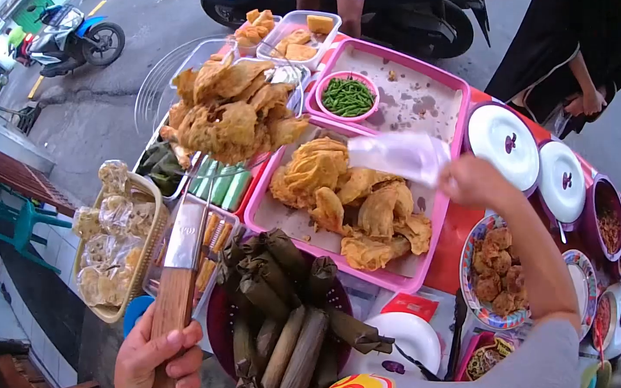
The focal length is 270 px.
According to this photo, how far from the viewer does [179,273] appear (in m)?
0.219

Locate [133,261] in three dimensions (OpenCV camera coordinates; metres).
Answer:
(-0.368, 0.131, 0.453)

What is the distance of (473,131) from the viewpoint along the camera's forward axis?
18.70 inches

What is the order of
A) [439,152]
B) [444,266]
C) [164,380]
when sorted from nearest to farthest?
1. [164,380]
2. [439,152]
3. [444,266]

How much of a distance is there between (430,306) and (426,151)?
0.927 ft

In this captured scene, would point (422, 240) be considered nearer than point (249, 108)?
No

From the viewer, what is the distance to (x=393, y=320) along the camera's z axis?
0.413 meters

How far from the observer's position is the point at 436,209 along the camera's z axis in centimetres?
49.3

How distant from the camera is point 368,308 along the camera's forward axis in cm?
45.7

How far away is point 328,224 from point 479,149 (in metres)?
0.348

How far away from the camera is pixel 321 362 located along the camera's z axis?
32.6 cm

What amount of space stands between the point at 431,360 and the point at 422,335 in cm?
6.1

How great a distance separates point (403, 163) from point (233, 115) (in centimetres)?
28.1

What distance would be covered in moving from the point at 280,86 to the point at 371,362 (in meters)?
0.476

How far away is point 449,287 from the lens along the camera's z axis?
0.455m

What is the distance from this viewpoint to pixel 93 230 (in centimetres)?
49.4

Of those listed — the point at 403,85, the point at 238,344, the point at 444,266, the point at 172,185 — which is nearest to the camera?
the point at 238,344

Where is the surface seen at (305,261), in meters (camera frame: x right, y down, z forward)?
(-0.008, 0.104, 0.403)

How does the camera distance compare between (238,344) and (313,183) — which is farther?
(313,183)

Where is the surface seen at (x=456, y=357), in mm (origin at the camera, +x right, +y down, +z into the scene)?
(289, 306, 389)

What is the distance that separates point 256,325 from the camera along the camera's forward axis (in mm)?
407

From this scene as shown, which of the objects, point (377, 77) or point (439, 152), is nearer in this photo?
point (439, 152)

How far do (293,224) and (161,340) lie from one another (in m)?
0.385
